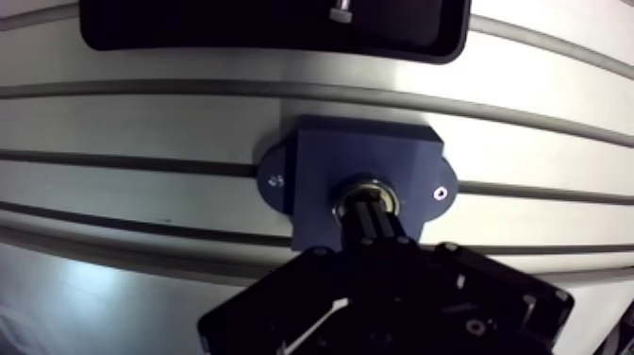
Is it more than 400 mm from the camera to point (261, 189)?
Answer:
No.
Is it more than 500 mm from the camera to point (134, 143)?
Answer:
No.
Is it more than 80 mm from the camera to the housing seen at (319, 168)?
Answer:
Yes.
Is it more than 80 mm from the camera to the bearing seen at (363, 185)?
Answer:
Yes.
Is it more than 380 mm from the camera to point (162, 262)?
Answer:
No.
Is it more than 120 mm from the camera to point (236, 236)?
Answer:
Yes.
